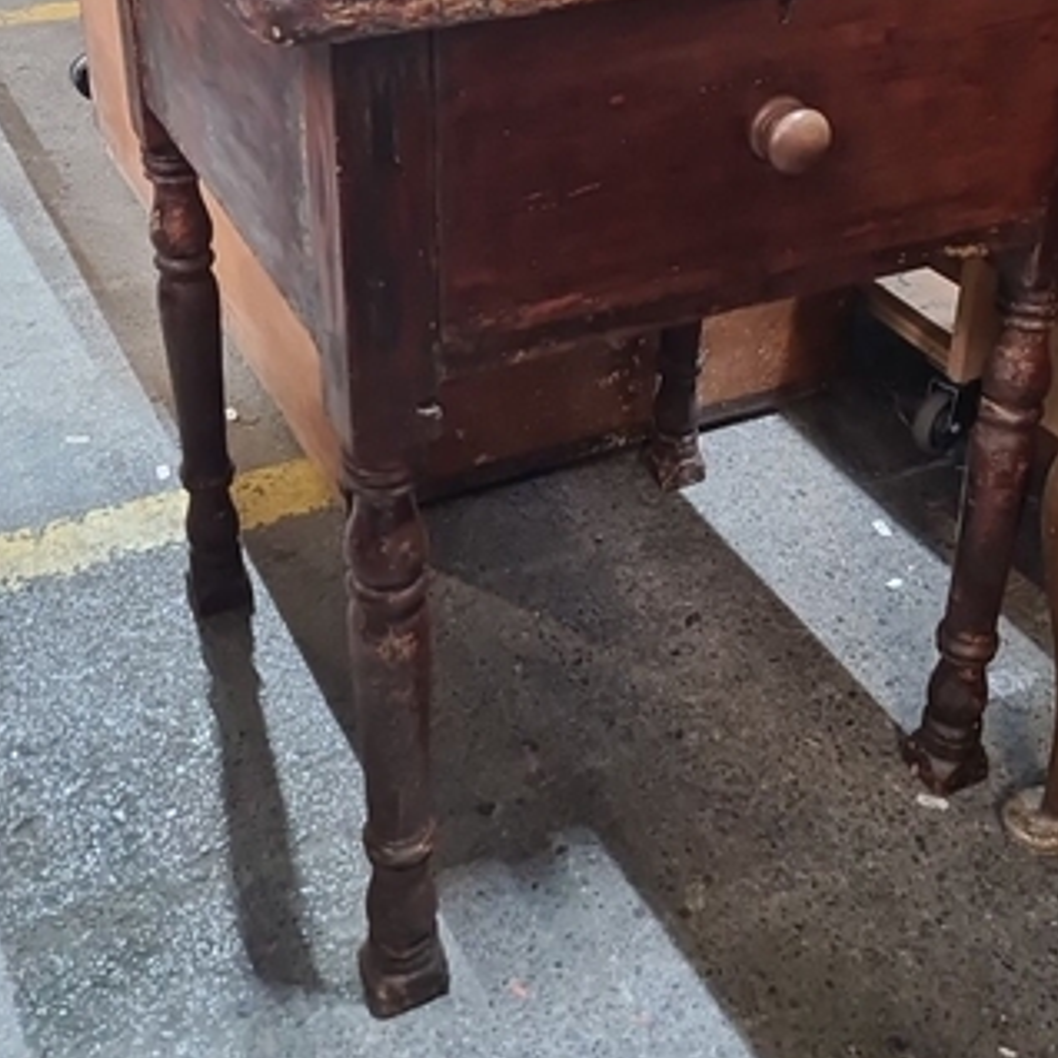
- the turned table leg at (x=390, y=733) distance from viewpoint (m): 1.69
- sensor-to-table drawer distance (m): 1.57
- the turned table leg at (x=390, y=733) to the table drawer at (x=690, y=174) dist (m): 0.43
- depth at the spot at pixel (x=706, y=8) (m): 1.52
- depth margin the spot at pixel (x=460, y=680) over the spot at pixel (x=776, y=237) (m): 0.50
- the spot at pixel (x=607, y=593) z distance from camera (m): 2.23
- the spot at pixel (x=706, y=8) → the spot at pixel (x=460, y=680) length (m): 0.80
